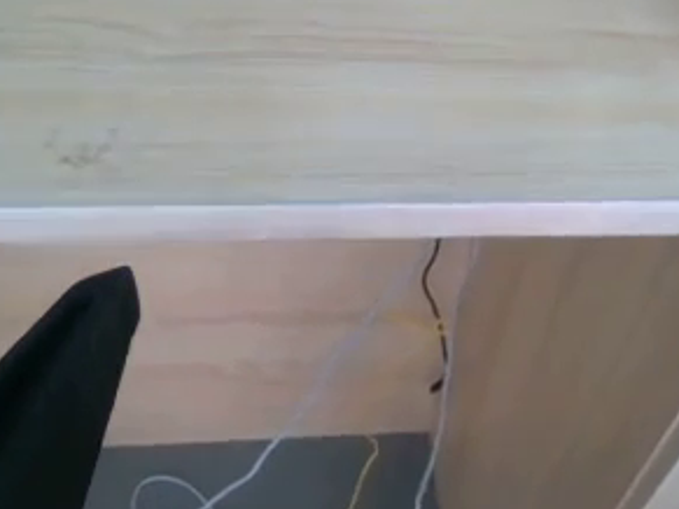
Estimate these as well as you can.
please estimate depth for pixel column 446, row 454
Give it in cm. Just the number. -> 112.4
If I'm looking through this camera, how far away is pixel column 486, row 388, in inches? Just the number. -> 35.7
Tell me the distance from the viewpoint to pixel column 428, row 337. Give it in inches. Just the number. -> 43.2
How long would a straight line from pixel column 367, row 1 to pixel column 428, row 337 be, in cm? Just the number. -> 72.1
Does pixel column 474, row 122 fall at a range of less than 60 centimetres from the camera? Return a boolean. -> True
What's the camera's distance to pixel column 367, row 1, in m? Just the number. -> 0.432
